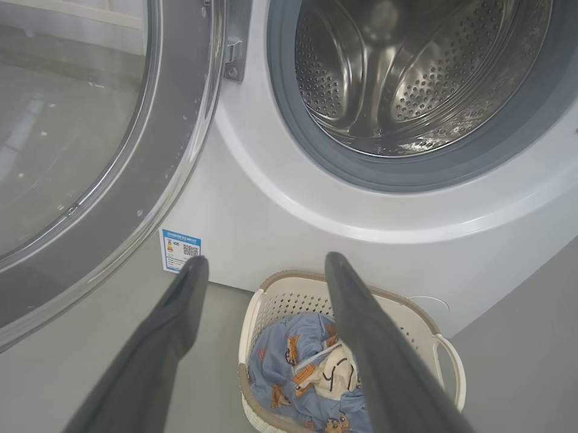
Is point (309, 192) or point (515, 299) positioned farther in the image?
point (515, 299)

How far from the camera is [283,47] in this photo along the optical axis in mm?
299

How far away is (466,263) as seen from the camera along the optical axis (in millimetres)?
448

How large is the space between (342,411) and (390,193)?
30.7 cm

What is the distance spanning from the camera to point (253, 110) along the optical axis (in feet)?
1.13

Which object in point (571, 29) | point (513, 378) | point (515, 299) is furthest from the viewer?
point (515, 299)

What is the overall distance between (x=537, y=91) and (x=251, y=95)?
1.027 ft

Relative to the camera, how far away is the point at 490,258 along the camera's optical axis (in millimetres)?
436

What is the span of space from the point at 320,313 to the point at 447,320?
237 millimetres

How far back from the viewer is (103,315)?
0.48m

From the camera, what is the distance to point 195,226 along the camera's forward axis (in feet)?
1.51

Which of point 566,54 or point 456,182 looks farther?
point 456,182

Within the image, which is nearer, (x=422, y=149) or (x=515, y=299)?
(x=422, y=149)

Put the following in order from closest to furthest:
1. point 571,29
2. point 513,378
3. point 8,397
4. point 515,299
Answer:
point 571,29 < point 8,397 < point 513,378 < point 515,299

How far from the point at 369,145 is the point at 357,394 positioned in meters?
0.34

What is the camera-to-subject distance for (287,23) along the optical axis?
28.3cm

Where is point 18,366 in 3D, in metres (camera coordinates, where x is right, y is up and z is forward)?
(-0.391, -0.219, 0.396)

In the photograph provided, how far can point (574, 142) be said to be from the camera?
332mm

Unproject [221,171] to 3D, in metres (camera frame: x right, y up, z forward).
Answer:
(-0.089, 0.060, 0.387)

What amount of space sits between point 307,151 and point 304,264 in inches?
7.77

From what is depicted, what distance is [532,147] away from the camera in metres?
0.34

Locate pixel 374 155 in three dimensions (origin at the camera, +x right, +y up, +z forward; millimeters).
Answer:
(116, 83, 404)

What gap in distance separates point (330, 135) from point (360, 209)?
0.11m
